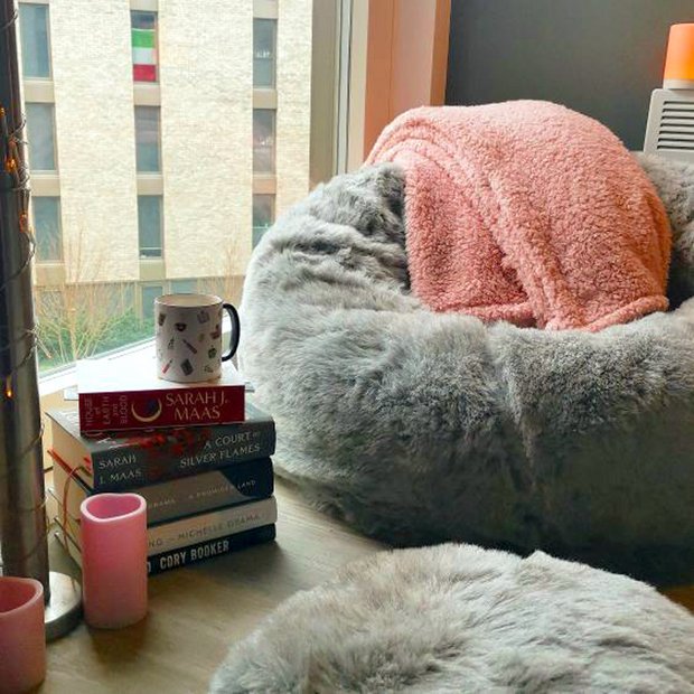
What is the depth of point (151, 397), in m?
0.969
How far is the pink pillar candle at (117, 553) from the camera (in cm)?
88.1
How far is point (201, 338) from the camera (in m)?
0.988
